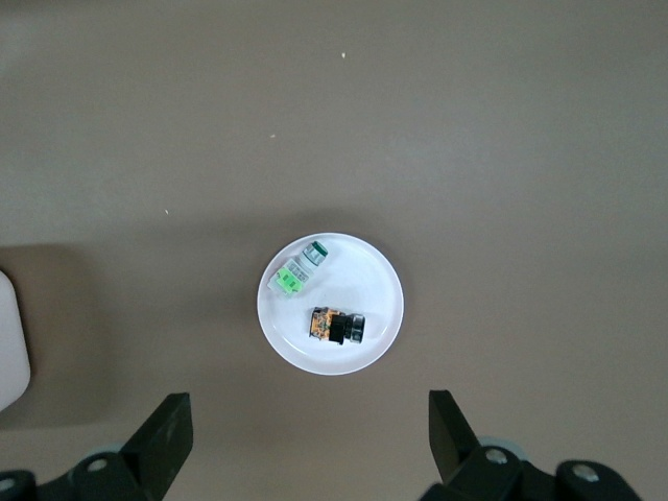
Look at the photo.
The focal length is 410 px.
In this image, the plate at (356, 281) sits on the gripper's right.
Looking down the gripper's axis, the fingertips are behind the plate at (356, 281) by 0.35 m.
